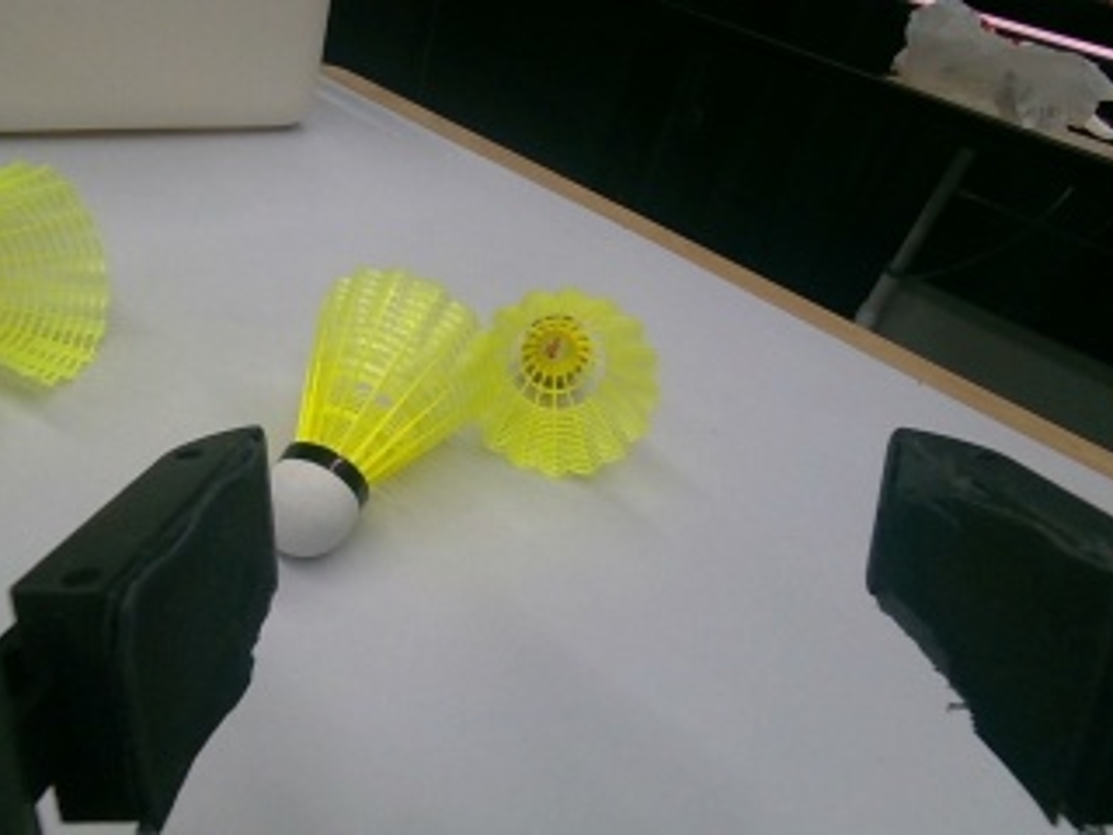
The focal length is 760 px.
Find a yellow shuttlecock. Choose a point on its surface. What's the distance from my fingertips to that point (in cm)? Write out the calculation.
Where the fingertips would meet: pixel (565, 475), depth ≈ 11.2 cm
Yellow shuttlecock: pixel (565, 360), depth ≈ 29.8 cm
Ahead = object depth - fingertip depth = 29.8 - 11.2 = 18.6 cm
Right of the fingertips ≈ 1.5 cm
Down from the fingertips ≈ -3.2 cm
Distance = sqrt(ahead^2 + right^2 + down^2) = sqrt(18.6^2 + 1.5^2 + (-3.2)^2) = 18.9 cm
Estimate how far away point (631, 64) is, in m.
1.442
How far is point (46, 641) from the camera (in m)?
0.062
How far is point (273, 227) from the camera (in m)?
0.360
